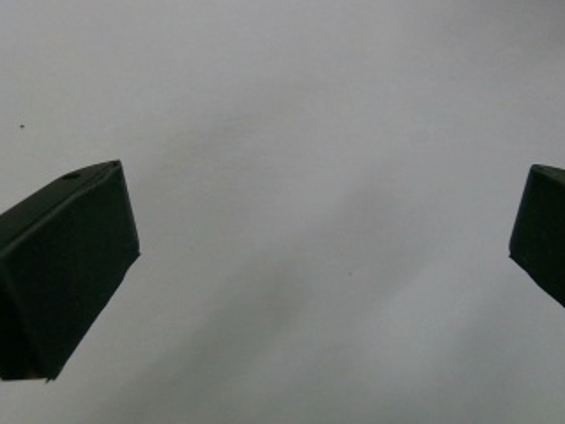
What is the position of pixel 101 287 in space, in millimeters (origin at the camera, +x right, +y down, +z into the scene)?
(-37, 15, 80)

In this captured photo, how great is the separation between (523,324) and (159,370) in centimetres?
14.3

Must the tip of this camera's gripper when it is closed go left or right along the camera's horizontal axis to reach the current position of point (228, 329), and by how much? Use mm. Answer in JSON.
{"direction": "left", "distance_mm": 31}

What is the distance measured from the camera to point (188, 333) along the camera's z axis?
0.150m

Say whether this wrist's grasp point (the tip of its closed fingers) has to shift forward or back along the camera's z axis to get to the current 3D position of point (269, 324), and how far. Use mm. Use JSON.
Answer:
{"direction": "forward", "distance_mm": 43}

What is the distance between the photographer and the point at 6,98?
0.637 feet

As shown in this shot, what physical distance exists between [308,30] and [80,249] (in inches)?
7.23

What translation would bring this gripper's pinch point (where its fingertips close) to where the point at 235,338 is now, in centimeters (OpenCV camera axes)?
(-2.8, 5.3, 4.1)

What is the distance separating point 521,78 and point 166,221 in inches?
7.74

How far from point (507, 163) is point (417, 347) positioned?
3.91 inches

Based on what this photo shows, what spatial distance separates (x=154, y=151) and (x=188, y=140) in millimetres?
16

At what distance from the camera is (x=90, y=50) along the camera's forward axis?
207 mm

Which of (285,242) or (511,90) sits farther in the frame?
(511,90)

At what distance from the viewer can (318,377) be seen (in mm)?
143

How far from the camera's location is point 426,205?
170mm

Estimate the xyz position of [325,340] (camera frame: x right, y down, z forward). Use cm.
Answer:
(1.7, 5.0, 14.8)

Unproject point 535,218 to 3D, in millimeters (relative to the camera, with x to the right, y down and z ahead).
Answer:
(52, 1, 76)

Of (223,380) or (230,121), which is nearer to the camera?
(223,380)

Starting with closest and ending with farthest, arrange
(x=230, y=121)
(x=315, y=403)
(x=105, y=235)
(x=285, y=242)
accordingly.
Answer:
(x=105, y=235), (x=315, y=403), (x=285, y=242), (x=230, y=121)

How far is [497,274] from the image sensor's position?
0.515 feet

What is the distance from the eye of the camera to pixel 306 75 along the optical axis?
20.0cm

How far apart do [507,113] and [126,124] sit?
0.190 meters

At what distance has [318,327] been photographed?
0.150m

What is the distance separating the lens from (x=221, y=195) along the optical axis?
6.79 inches

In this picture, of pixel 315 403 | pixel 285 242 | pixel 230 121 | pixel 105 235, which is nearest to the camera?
pixel 105 235

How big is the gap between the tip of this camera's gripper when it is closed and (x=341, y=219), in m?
0.063

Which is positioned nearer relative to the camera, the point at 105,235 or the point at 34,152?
the point at 105,235
